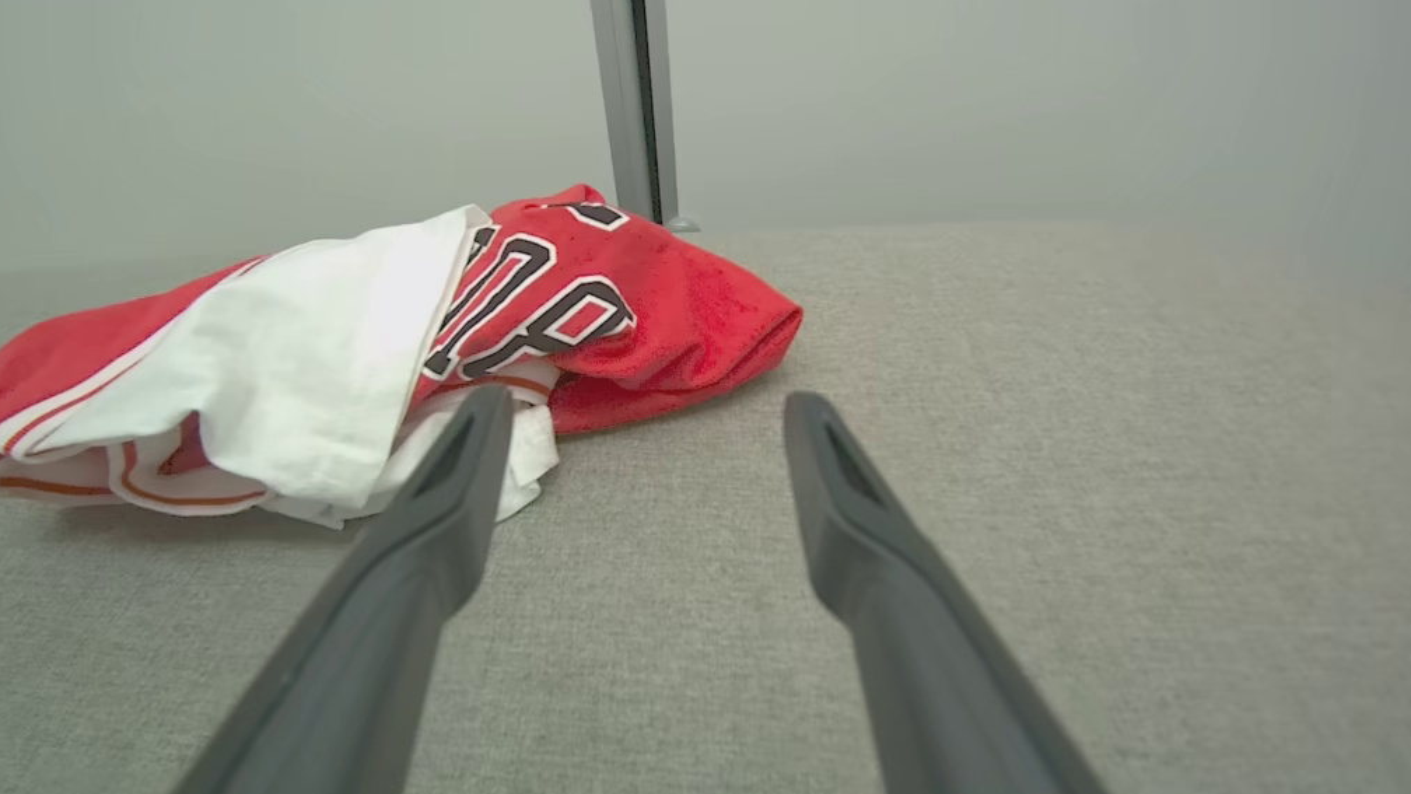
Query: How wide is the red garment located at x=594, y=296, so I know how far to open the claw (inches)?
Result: ~4.2 inches.
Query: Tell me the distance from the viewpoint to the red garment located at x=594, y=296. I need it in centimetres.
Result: ~23.0 centimetres.
